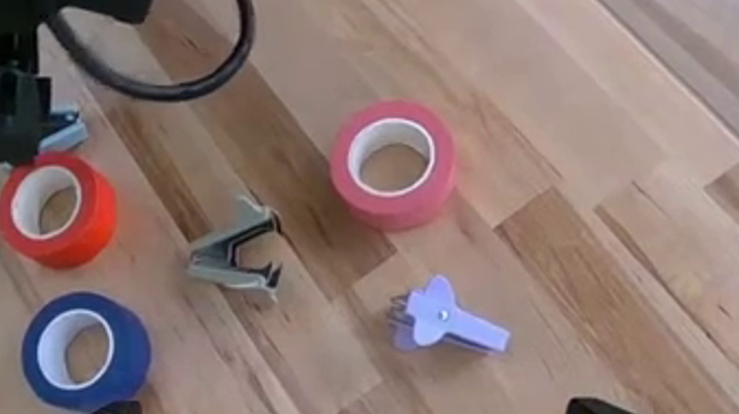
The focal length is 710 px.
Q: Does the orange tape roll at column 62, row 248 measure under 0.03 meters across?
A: No
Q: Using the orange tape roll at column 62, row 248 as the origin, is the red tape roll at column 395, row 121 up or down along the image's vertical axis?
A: Up
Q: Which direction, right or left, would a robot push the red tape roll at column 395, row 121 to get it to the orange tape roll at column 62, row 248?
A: Left
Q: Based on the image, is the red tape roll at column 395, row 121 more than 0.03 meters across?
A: Yes
